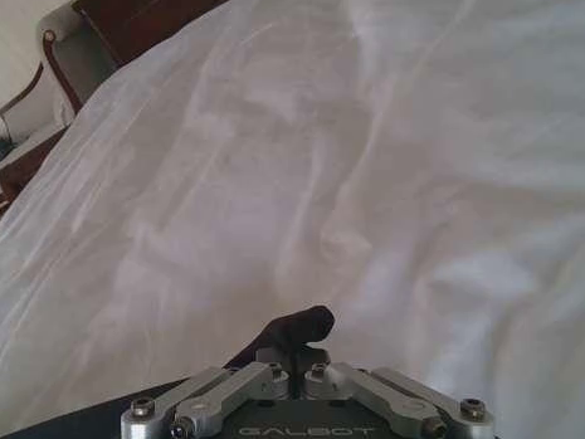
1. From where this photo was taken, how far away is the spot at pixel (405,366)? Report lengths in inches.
~9.4 inches
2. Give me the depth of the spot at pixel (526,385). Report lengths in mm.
~203 millimeters
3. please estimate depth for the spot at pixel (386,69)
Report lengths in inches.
~18.2 inches
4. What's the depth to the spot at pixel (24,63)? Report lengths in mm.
~3336 millimeters
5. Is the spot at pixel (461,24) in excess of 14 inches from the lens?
yes
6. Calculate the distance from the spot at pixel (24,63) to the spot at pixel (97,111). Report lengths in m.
~2.713 meters
